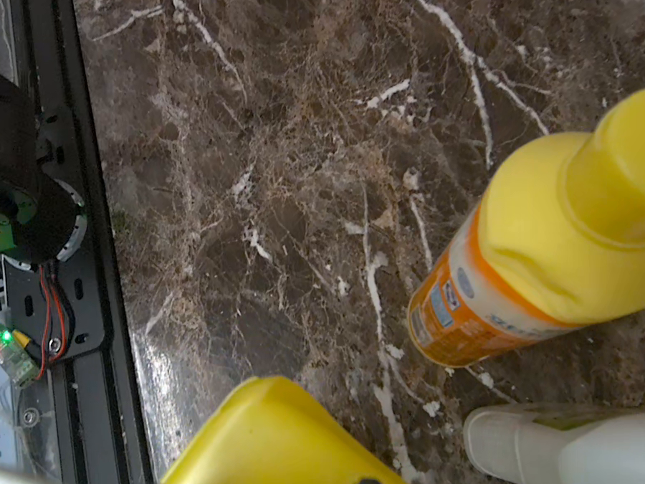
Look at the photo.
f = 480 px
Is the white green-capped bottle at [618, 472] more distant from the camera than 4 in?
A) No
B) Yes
B)
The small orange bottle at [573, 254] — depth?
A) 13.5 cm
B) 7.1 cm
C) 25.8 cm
A)
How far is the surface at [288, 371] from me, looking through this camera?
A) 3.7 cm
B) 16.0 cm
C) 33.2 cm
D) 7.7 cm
C)
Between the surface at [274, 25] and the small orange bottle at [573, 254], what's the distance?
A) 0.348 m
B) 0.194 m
A)
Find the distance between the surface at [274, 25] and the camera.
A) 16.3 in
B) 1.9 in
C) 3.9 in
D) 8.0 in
A)
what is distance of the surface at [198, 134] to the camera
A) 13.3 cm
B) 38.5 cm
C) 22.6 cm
B)
